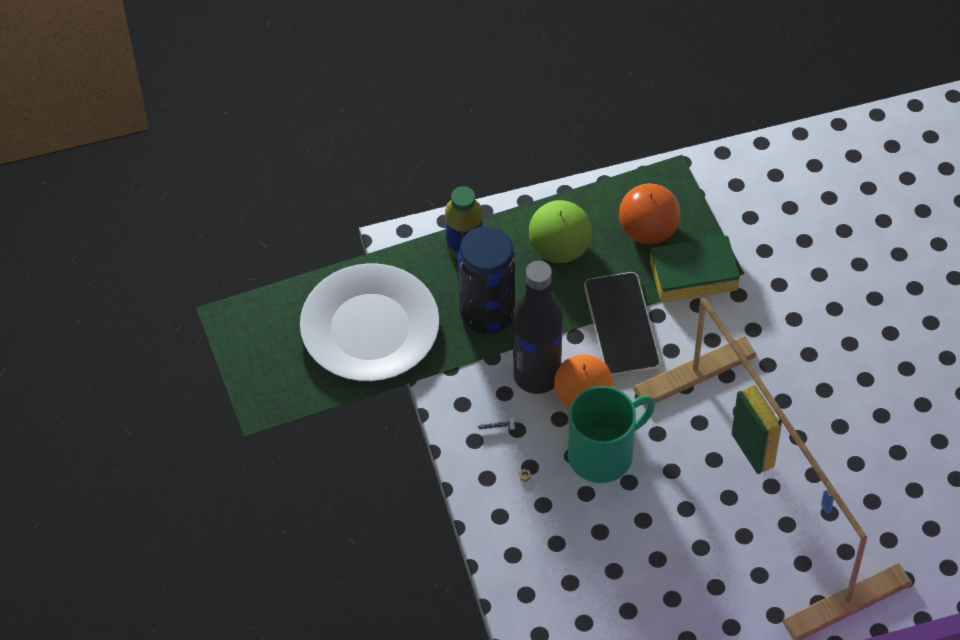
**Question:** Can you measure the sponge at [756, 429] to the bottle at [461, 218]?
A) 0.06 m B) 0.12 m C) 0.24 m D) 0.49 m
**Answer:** D

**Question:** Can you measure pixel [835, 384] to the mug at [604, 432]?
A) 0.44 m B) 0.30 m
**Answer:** B

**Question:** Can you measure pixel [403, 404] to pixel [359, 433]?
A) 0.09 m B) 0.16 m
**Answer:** A

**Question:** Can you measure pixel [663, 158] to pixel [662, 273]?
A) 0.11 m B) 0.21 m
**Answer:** B

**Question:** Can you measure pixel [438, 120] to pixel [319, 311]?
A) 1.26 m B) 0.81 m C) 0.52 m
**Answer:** A

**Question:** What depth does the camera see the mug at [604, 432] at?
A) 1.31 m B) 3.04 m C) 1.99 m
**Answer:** B

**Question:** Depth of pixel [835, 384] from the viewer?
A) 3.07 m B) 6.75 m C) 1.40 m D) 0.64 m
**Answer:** A

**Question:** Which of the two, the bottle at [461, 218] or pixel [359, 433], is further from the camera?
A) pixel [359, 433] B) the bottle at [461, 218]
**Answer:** A

